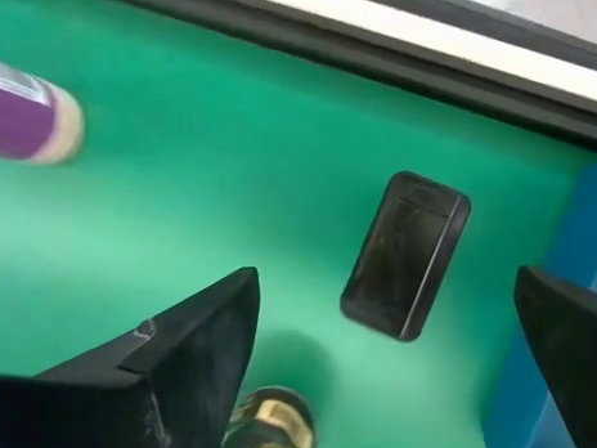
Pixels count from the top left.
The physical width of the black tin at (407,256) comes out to 3.1 centimetres.
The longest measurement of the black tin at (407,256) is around 5.7 centimetres.
